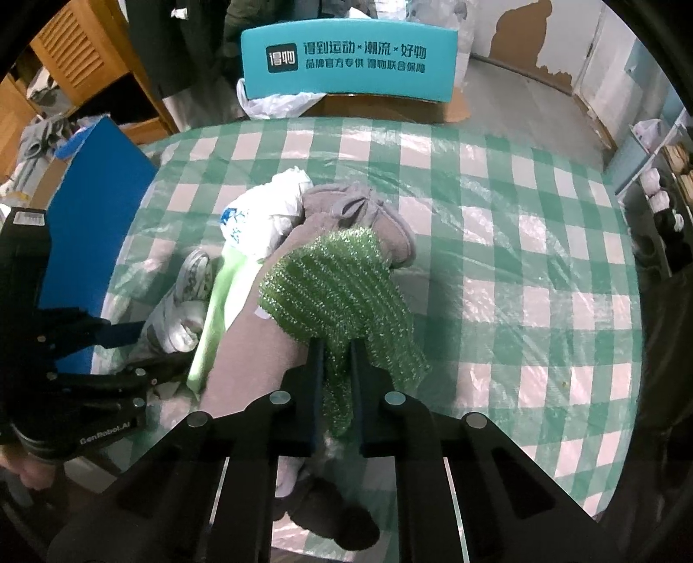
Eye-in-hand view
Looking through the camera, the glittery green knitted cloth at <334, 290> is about 14 centimeters away.
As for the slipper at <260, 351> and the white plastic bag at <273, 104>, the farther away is the white plastic bag.
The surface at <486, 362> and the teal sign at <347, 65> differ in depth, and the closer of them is the surface at <486, 362>.
